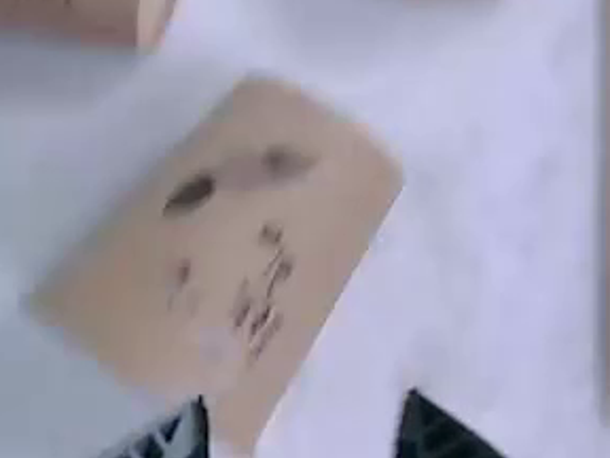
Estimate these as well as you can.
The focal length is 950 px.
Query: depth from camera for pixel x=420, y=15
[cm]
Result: 29.5
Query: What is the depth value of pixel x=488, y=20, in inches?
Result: 11.5
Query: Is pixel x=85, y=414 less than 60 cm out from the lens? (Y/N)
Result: Y.
